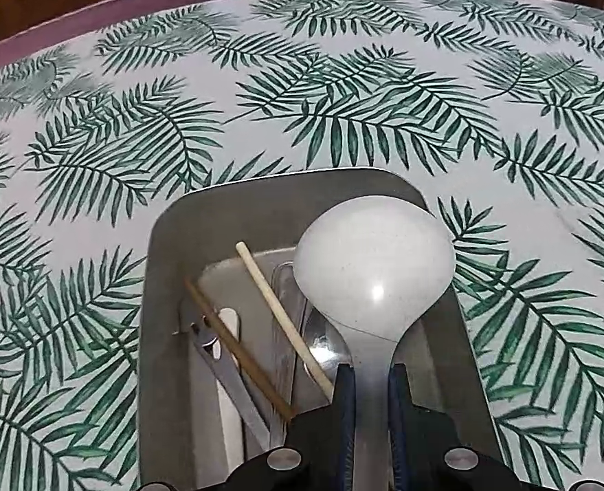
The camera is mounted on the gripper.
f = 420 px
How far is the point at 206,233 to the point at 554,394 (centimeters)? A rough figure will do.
Approximately 19 centimeters
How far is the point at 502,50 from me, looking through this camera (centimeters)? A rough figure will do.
Approximately 37 centimeters
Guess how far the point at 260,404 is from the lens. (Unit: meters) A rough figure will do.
Approximately 0.18 meters
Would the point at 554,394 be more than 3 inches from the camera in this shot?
Yes
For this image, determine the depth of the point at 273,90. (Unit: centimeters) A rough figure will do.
Approximately 34 centimeters
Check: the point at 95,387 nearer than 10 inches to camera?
Yes
